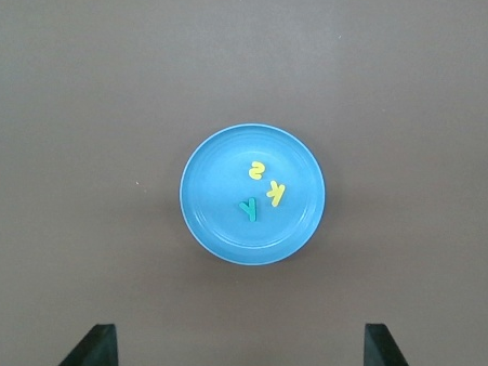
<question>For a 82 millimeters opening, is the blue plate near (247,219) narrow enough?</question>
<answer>No.</answer>
